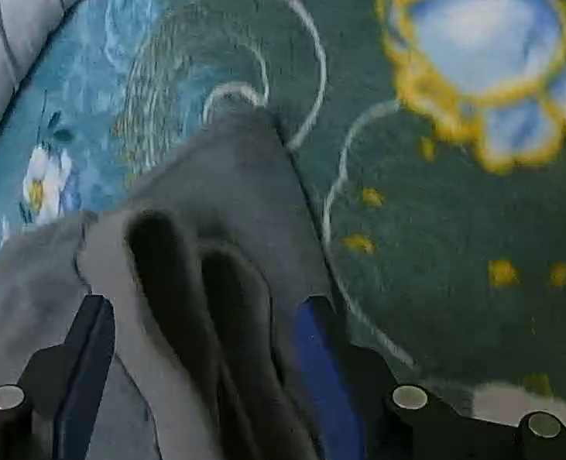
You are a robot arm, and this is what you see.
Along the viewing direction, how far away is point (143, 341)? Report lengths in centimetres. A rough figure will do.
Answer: Its depth is about 15 cm.
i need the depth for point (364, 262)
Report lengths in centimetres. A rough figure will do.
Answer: It's roughly 18 cm from the lens.
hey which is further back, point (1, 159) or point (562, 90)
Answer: I'd go with point (1, 159).
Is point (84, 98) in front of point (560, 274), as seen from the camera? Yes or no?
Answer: no
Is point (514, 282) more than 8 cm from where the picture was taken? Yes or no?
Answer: yes
